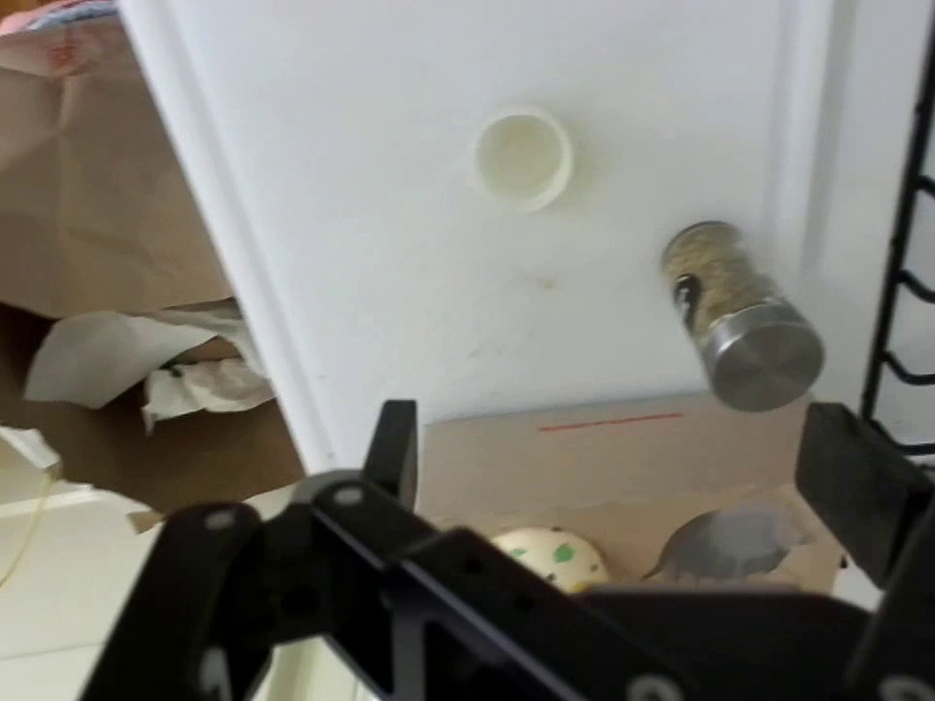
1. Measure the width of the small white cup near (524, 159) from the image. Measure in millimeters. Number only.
45
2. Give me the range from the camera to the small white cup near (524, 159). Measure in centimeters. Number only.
32.4
